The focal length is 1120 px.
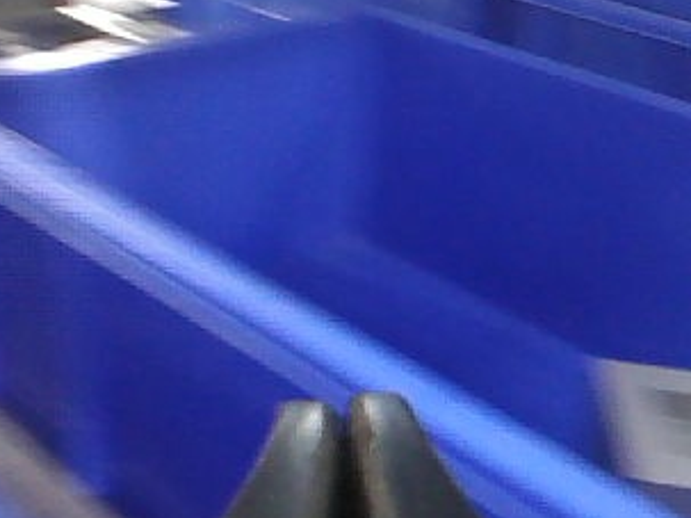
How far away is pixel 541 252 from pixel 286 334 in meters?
0.359

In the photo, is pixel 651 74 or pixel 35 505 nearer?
pixel 35 505

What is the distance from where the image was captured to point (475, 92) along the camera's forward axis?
717 mm

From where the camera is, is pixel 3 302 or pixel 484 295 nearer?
pixel 3 302

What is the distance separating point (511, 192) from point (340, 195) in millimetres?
121

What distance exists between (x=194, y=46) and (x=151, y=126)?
0.173 ft

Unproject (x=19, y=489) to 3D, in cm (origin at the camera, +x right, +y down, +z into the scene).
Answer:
(-15.4, 10.9, 53.6)

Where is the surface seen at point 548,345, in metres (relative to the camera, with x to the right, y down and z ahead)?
(0.124, 0.052, 0.686)

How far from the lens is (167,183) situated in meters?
0.657

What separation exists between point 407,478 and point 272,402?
1.042 feet

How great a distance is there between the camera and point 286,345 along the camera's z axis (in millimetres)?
390

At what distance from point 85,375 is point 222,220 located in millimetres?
206

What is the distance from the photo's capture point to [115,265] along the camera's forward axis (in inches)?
18.12

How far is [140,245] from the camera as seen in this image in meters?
0.439

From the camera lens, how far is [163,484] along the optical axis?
1.622ft

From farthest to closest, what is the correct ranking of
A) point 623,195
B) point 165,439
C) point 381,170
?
point 381,170 → point 623,195 → point 165,439

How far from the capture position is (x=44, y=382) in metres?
0.549

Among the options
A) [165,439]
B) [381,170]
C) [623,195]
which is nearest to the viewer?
[165,439]

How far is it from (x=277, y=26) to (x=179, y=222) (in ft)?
0.441

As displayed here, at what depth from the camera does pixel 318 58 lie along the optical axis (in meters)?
0.708

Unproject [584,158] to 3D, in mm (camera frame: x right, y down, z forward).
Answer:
(145, -61, 673)

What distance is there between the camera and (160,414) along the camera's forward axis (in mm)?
477

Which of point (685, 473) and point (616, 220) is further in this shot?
point (616, 220)
